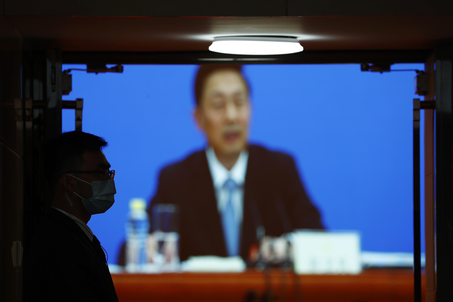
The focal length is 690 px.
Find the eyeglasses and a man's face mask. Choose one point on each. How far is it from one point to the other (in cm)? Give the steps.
Eyeglasses: pixel (102, 173), depth ≈ 203.1 cm
Man's face mask: pixel (99, 196), depth ≈ 201.9 cm
Difference across the image ≈ 6.7 cm
Depth difference = 203.1 - 201.9 = 1.2 cm
Total distance = √(difference across the image² + depth difference²) = √(6.7² + 1.2²) = 6.8 cm
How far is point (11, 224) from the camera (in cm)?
217.0
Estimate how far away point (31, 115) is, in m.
2.229
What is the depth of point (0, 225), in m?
2.128
